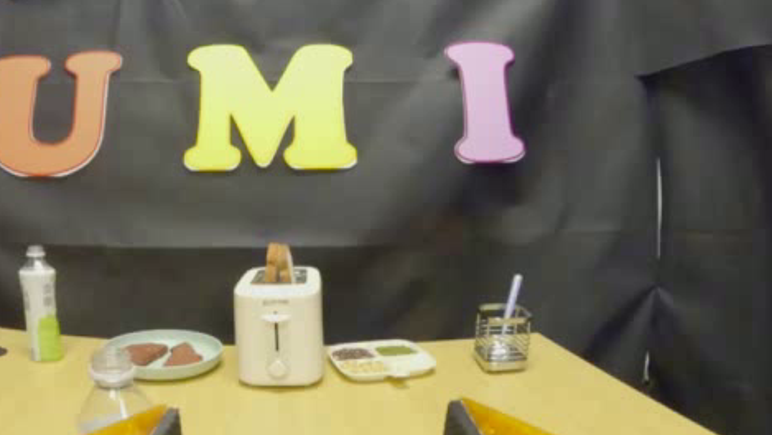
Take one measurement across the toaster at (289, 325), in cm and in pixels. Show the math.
Physical span ≈ 12.4 cm
Edge pixels: (236, 327), (321, 325)
Span in pixels = sqrt((321 - 236)^2 + (327 - 325)^2) = 85 px
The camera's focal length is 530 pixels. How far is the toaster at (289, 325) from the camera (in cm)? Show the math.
Depth = focal length * physical span / span in pixels = 530 * 12.4 / 85 = 77.3 cm
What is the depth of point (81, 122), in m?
1.03
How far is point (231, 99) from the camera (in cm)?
106.5
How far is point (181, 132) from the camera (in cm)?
105.0
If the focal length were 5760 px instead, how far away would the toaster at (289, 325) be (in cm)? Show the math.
Depth = focal length * physical span / span in pixels = 5760 * 12.4 / 85 = 840.3 cm
